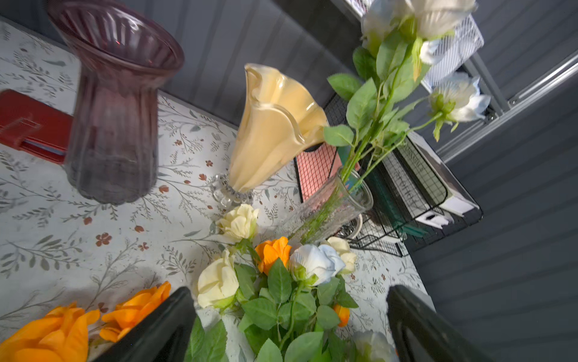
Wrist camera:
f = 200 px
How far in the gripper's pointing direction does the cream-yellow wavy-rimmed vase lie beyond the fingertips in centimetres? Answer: Roughly 19.4 cm.
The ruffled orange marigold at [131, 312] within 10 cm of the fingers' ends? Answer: No.
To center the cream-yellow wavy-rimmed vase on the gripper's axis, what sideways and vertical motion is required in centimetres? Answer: Left by 0.6 cm, up by 3.6 cm.
